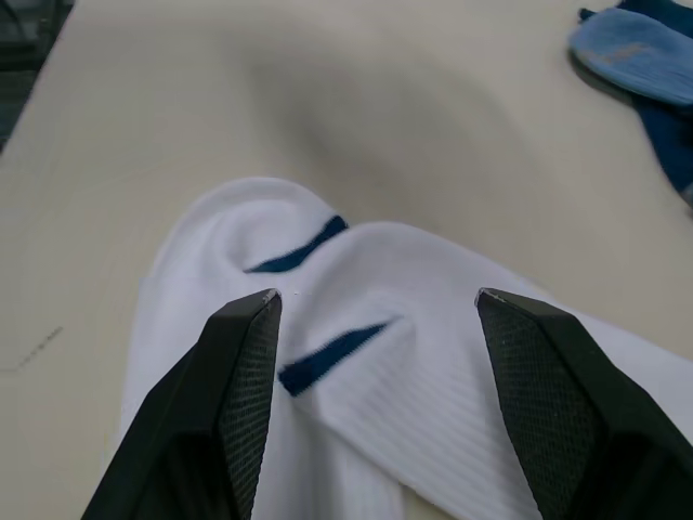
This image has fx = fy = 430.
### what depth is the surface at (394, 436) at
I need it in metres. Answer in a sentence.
The surface at (394, 436) is at a depth of 0.113 m.

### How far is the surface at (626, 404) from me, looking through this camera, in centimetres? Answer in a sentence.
Relative to the camera, the surface at (626, 404) sits at a depth of 6.0 cm.

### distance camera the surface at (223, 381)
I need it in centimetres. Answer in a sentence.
The estimated depth of the surface at (223, 381) from the camera is 6.5 cm.

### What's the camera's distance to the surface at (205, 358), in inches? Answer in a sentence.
The depth of the surface at (205, 358) is 2.7 in.

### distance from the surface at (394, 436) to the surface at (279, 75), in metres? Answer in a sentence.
The segment joining the surface at (394, 436) and the surface at (279, 75) has a length of 0.184 m.

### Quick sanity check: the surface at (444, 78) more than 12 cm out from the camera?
yes

